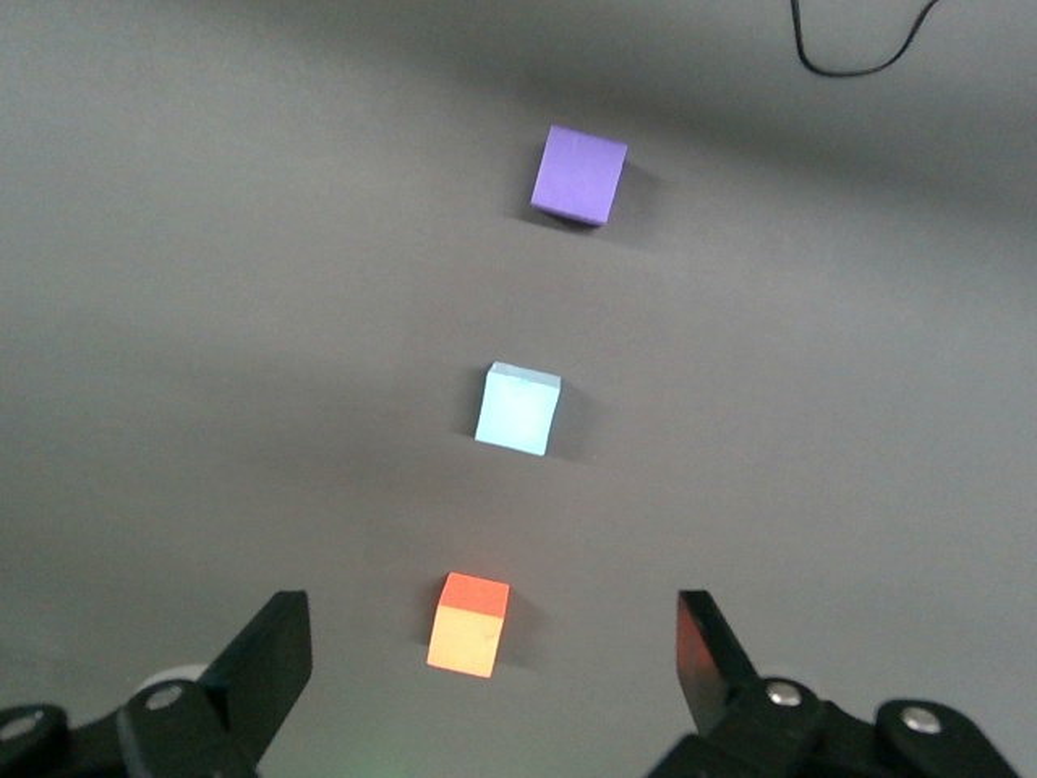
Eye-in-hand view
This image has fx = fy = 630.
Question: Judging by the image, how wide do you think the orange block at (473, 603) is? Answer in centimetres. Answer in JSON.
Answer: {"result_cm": 5.8}

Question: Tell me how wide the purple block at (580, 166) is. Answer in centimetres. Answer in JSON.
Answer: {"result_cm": 6.1}

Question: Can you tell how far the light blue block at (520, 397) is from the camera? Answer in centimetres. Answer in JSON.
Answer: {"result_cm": 51.6}

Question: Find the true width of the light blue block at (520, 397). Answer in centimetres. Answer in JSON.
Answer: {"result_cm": 5.7}

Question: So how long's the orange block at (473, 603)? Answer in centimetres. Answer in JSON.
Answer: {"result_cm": 8.4}

